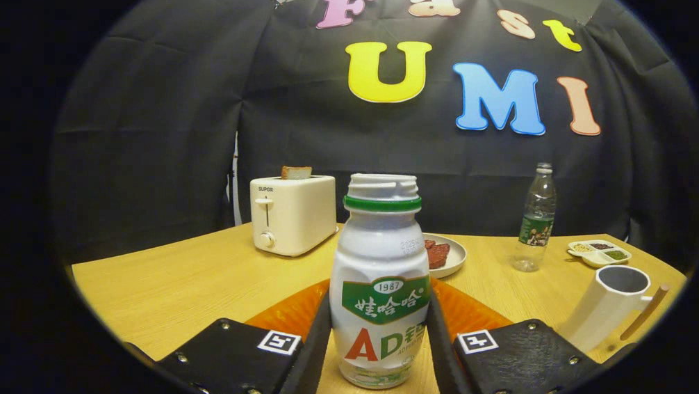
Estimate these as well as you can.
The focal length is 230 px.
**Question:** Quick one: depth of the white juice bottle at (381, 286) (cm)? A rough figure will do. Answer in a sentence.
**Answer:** The distance from the camera to the white juice bottle at (381, 286) is 9 cm.

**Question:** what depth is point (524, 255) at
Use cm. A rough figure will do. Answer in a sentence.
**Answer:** From the lens, point (524, 255) is about 32 cm away.

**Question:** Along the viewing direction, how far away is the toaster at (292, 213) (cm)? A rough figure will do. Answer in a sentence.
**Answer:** Looking through the camera, the toaster at (292, 213) is about 40 cm away.

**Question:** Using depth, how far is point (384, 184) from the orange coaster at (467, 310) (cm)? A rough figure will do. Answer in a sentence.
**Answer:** From point (384, 184) to the orange coaster at (467, 310) it is 8 cm.

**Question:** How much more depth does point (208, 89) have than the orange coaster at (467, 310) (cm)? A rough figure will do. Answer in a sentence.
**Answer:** Point (208, 89) is farther from the camera than the orange coaster at (467, 310) by 62 cm.

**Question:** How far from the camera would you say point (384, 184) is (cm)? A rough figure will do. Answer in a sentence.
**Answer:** From the lens, point (384, 184) is about 10 cm away.

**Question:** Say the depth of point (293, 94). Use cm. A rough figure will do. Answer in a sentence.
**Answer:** Looking through the camera, point (293, 94) is about 83 cm away.

